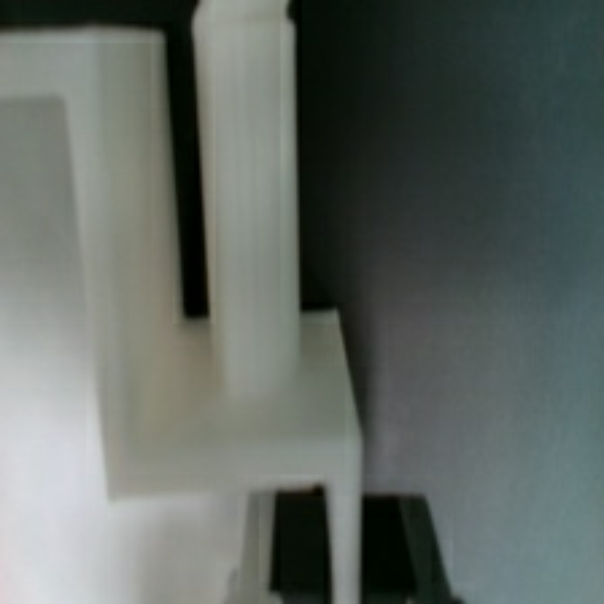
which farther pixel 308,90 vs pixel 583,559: pixel 583,559
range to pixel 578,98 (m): 0.082
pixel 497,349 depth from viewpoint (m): 0.090
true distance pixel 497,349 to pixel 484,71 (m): 0.032
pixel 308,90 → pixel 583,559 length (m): 0.090
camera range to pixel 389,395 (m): 0.091
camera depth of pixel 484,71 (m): 0.080
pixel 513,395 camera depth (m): 0.092
